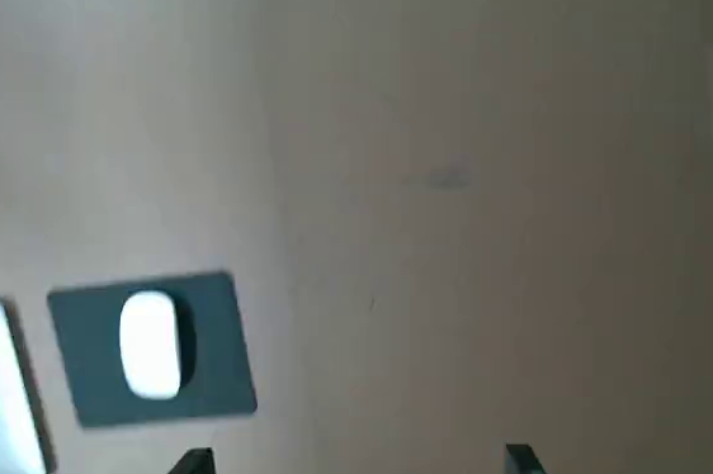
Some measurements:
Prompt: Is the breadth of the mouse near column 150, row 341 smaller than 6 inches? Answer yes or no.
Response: yes

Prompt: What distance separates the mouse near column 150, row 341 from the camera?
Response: 510 millimeters

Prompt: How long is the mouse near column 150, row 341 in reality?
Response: 117 millimeters

